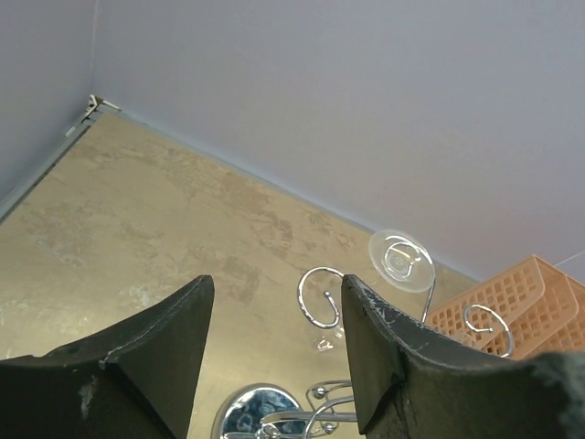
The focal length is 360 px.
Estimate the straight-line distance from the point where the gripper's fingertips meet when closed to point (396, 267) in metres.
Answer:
0.205

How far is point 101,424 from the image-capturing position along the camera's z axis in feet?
0.203

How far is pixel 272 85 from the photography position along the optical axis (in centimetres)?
67.2

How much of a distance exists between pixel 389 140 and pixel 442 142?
106 mm

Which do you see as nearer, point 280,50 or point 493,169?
point 280,50

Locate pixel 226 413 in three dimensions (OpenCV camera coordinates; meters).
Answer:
(-0.097, 0.262, 0.483)

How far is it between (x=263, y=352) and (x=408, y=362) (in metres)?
0.553

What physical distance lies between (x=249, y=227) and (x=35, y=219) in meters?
0.355

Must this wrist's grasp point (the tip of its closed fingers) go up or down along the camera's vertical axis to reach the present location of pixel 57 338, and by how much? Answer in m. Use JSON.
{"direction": "down", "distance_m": 0.126}

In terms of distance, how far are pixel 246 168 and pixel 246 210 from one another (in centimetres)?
12.1

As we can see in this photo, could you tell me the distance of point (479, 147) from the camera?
2.347 feet

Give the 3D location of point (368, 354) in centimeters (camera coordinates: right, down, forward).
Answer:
(1.9, 3.6, 9.6)

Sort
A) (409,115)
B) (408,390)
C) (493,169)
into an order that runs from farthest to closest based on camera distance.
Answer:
(493,169)
(409,115)
(408,390)

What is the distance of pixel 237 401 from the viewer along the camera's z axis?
495 millimetres

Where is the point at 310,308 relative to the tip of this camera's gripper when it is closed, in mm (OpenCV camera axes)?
(33, 138, 525)

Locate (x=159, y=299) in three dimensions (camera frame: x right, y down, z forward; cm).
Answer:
(-21.4, 11.9, 55.0)

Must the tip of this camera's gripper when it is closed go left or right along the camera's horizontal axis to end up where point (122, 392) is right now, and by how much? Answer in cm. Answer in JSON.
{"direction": "left", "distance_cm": 2.6}

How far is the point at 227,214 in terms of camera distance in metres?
0.710

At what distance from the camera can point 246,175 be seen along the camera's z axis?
803 millimetres

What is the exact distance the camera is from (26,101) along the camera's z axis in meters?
0.519

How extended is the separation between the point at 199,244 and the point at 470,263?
0.746m

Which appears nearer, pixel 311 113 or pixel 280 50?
pixel 280 50

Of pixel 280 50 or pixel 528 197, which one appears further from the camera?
pixel 528 197

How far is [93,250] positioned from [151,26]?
398mm

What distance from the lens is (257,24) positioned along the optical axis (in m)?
0.596

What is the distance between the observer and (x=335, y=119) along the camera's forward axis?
709mm

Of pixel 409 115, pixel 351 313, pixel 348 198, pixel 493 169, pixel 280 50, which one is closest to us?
pixel 351 313
